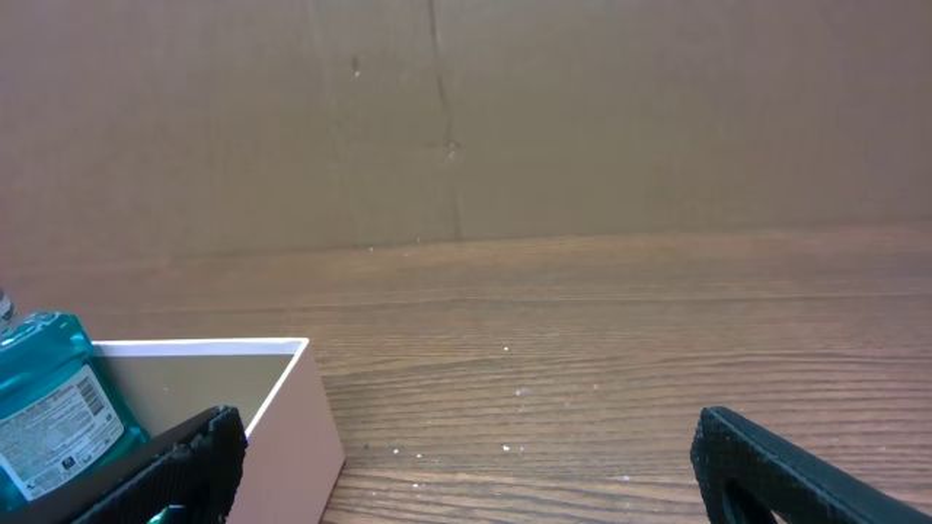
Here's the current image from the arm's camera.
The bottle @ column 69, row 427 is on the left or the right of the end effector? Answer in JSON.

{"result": "left"}

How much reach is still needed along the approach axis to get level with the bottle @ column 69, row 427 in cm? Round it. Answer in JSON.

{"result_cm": 14}

